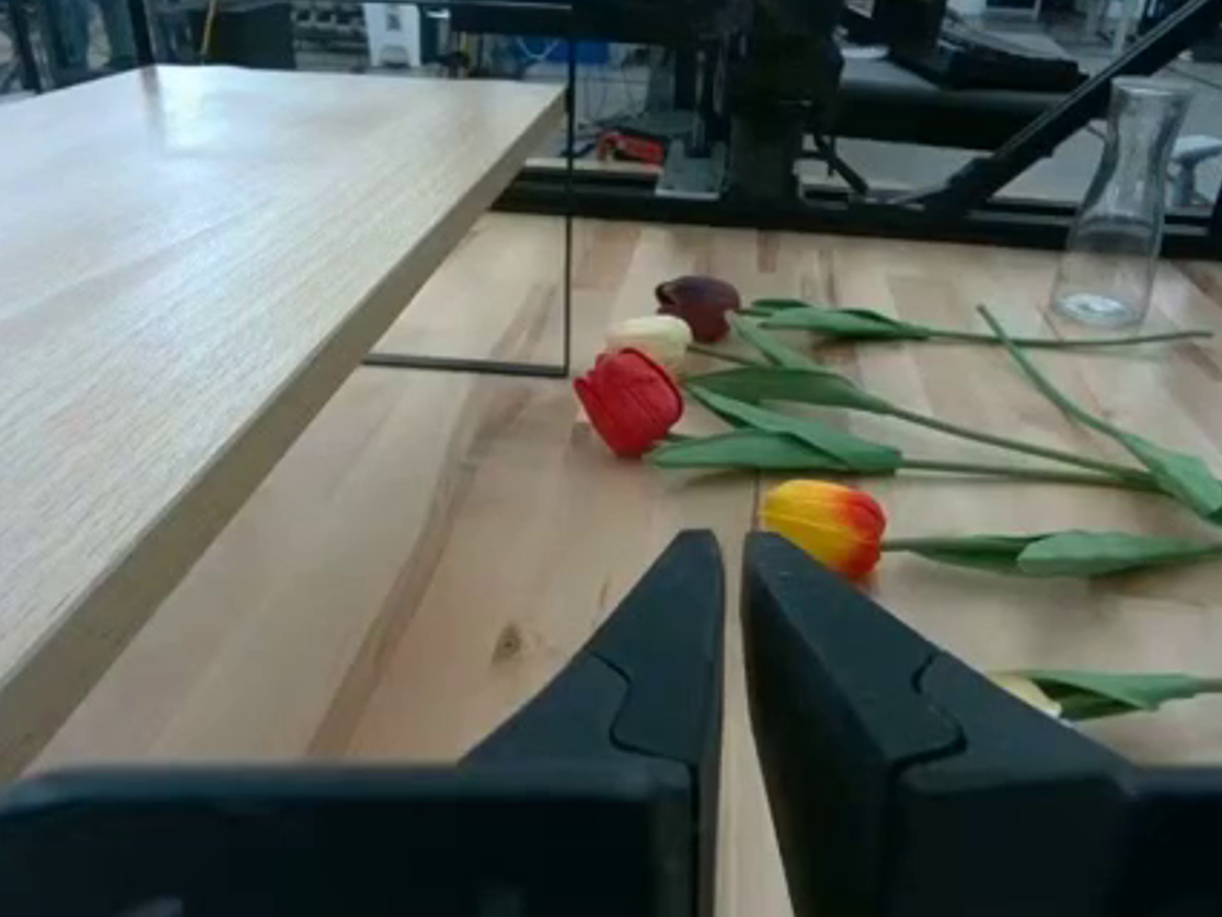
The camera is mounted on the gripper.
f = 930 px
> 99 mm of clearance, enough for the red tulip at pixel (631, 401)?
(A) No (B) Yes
(B)
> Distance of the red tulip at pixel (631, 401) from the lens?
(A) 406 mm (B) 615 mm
(A)
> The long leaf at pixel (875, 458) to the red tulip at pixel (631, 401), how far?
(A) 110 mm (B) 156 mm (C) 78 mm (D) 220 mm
(A)
